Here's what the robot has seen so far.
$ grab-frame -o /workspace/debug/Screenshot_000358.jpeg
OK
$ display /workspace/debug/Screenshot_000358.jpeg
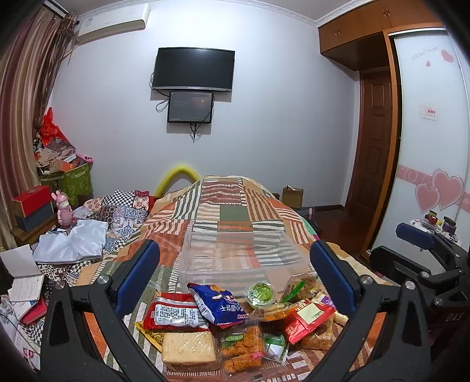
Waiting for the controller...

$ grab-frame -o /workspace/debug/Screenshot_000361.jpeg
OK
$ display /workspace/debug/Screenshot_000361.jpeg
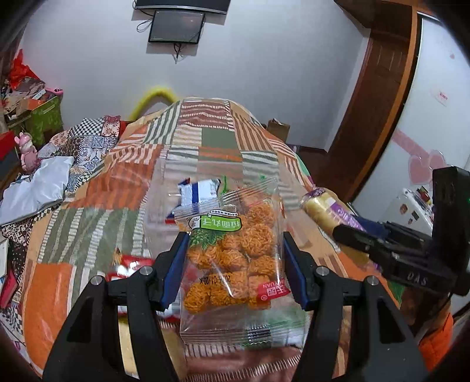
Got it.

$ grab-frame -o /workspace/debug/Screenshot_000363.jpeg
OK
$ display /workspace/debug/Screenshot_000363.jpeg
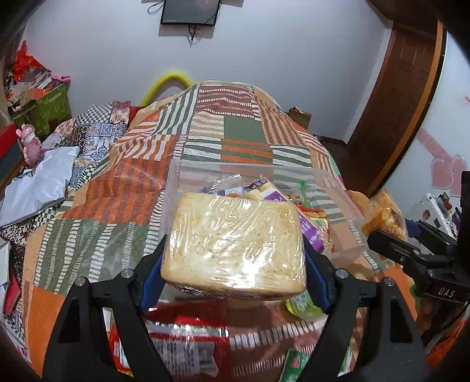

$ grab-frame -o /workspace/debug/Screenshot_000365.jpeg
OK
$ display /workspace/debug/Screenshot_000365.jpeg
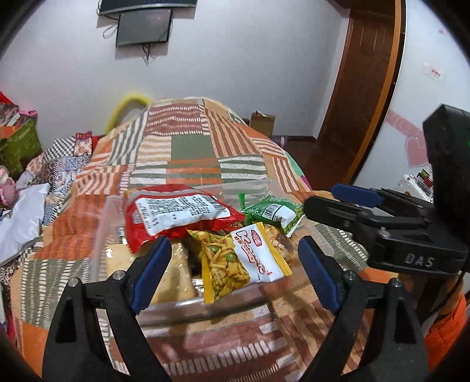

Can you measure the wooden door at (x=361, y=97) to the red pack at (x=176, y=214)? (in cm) 210.5 centimeters
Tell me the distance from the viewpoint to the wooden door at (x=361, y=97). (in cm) 137.8 centimeters
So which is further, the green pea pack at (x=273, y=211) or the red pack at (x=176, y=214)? the green pea pack
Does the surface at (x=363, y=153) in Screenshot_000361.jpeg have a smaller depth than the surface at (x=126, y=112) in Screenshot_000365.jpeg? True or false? false
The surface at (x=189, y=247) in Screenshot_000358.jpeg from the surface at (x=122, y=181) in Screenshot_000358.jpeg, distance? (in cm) 146.5 centimeters
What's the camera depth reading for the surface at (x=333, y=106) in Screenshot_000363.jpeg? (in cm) 166.4 centimeters
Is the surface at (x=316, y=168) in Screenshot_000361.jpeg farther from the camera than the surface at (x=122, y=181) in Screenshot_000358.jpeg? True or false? true
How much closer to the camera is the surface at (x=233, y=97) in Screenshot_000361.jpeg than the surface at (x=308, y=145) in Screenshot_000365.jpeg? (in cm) 68.4 centimeters
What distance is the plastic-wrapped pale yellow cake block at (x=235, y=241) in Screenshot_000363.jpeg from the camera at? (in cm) 8.7 centimeters
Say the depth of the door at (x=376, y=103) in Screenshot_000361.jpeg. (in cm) 136.8 centimeters
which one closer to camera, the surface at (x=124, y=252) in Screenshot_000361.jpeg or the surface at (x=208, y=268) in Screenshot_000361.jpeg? the surface at (x=208, y=268) in Screenshot_000361.jpeg
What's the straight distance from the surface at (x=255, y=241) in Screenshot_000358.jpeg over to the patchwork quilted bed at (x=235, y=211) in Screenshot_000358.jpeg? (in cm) 17.6 centimeters
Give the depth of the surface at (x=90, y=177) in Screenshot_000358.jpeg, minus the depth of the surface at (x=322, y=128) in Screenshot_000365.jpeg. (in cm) -68.8 centimeters
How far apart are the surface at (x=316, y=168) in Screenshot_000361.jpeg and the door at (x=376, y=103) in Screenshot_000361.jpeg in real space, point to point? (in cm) 110.9 centimeters
